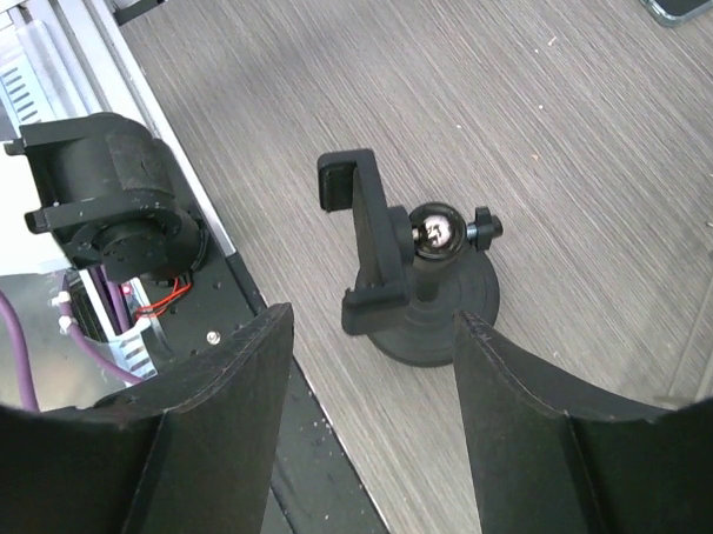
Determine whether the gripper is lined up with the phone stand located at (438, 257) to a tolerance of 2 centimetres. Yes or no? no
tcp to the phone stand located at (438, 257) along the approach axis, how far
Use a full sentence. Along the tool axis, the phone stand located at (438, 257) sits beyond the tool tip by 0.045 metres.
